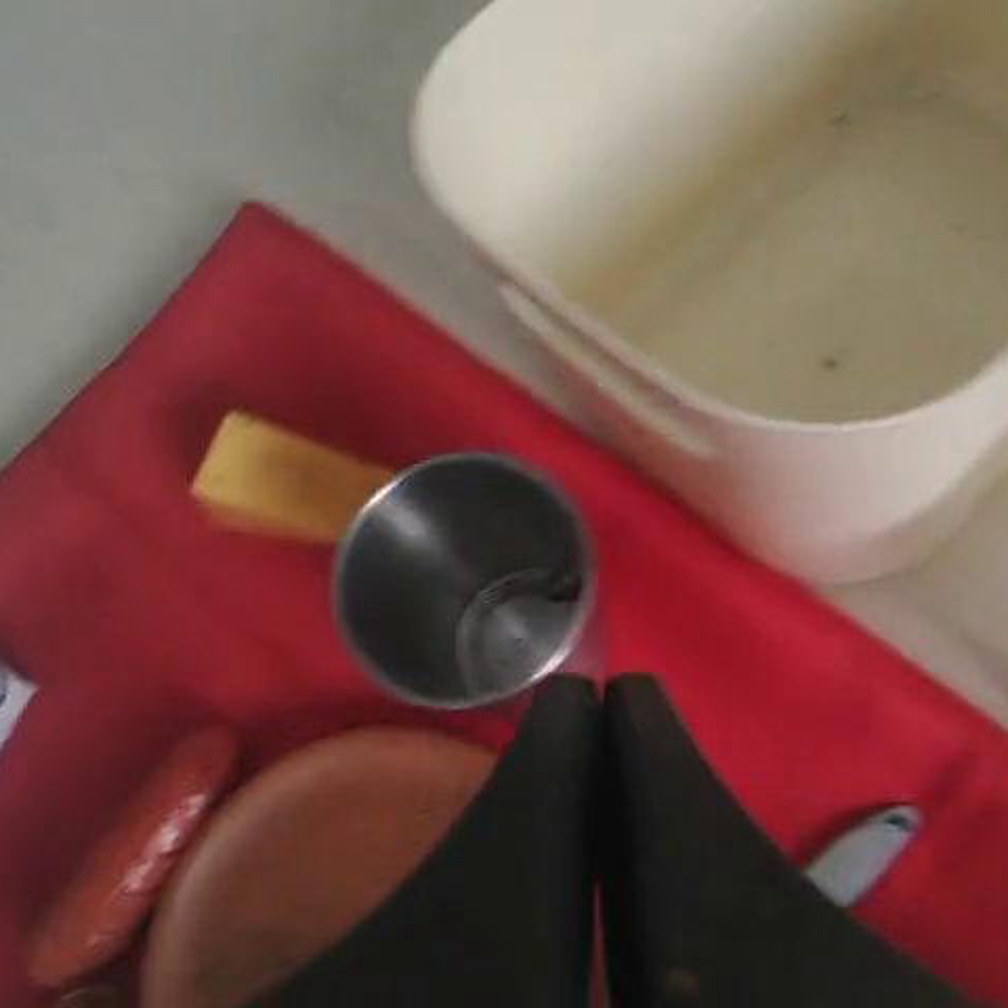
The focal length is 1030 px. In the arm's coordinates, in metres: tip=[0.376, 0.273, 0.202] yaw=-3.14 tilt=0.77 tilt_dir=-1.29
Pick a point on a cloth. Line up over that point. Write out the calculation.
Cloth: at (152, 620)
Where the gripper would land: (763, 830)
Error right in the image ≈ -0.226 m
Error up in the image ≈ 0.073 m
Image right, in the arm's axes = (cos(yaw), sin(yaw)) = (cos(-3.14), sin(-3.14)) = (-1.000, -0.002)
Image up, in the arm's axes = (-sin(yaw), cos(yaw)) = (0.002, -1.000)
Move = error right × image right + error up × image up = -0.226 × (-1.000, -0.002) + 0.073 × (0.002, -1.000) = (0.226, -0.073) m
New position = tip + move = (0.376, 0.273) + (0.226, -0.073) = (0.602, 0.200) m
Distance to move = √(0.226² + (-0.073)²) = 0.237 m
Lined up before moving (within 0.02 m)? 0.237 ≥ 0.02, so no
